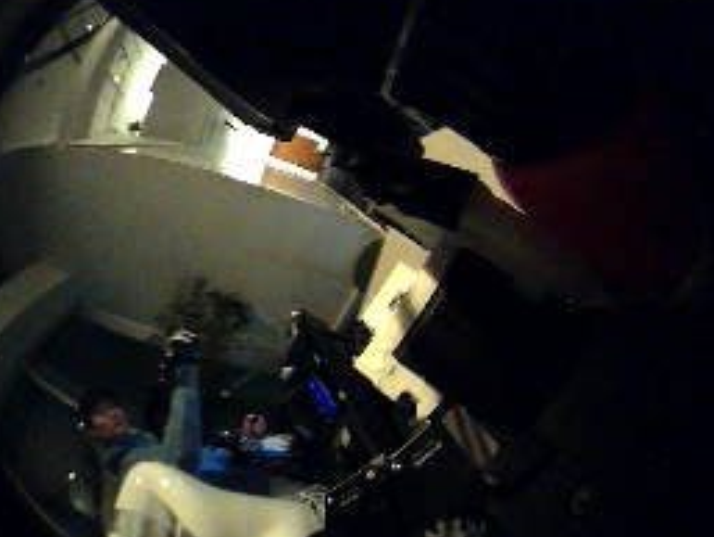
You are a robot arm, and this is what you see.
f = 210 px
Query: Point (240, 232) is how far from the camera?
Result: 1.58 m or so.
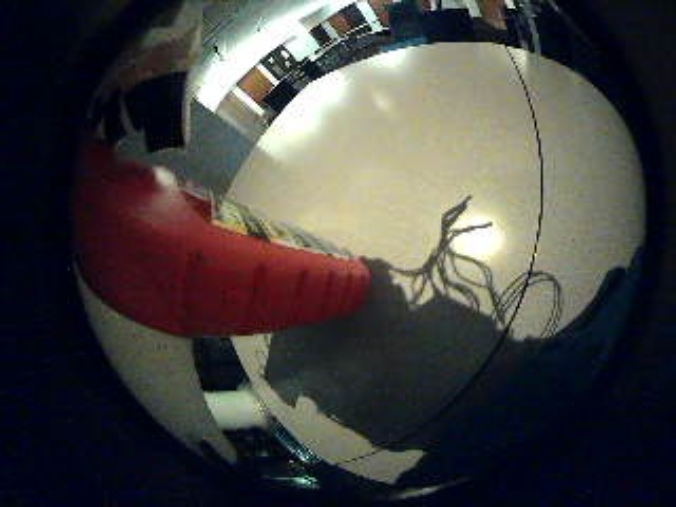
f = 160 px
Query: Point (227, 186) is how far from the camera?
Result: 1.40 m or so.
